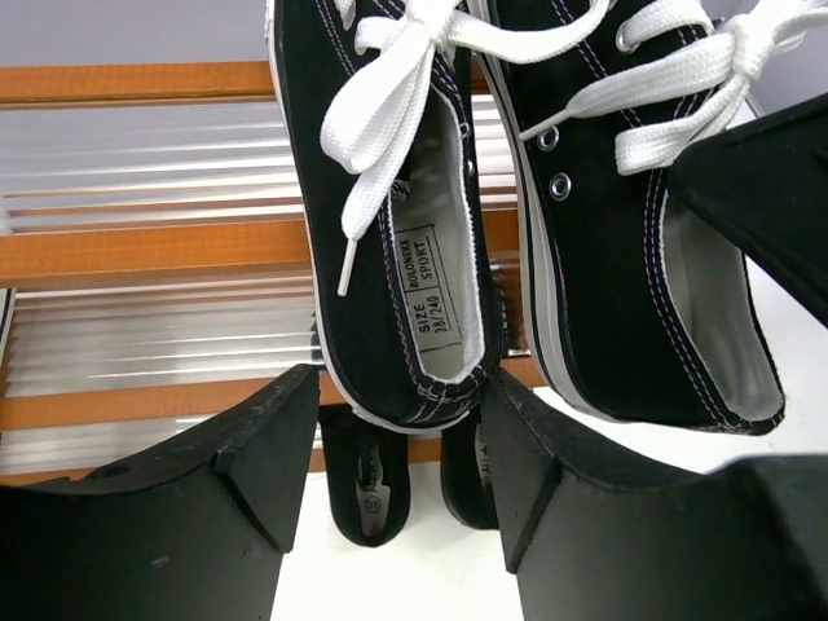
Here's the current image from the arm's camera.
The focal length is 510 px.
To bring the black canvas sneaker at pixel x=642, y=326 toward the black shoe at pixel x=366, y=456, should the gripper drag it leftward in the image? Yes.
Sweeping left in the camera image, does the gripper travel away from or toward the black canvas sneaker? Away from.
If the two were slid sideways, each keeping its distance from the camera, until they overlapped in the picture, which of the black shoe or the black canvas sneaker would be on top? The black canvas sneaker.
Towing the black canvas sneaker and the black shoe away from the lens together, is the black canvas sneaker the trailing one? Yes.
